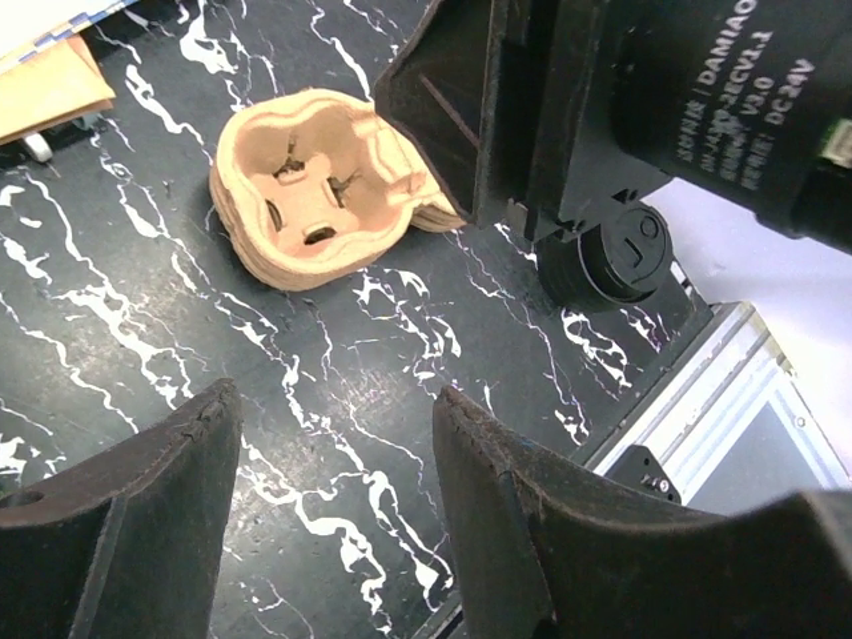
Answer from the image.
[request] Align with the brown pulp cup carrier: left or right? Return JSON.
[reply] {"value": "left"}
[request] Along the approach axis only, how far from the fingertips to the brown pulp cup carrier (m)? Return JSON.
[reply] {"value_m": 0.226}
